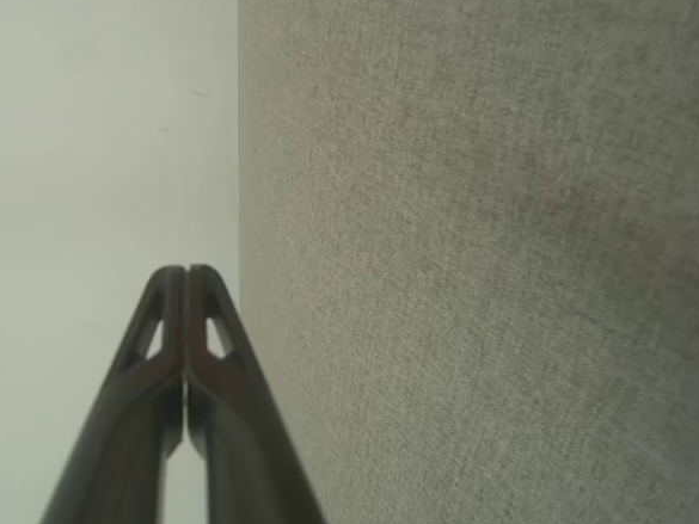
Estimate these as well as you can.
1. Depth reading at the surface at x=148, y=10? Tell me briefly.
The surface at x=148, y=10 sits about 0.452m away.
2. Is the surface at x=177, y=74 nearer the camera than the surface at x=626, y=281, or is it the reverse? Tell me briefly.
That's the surface at x=626, y=281.
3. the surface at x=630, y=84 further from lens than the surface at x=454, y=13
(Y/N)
N
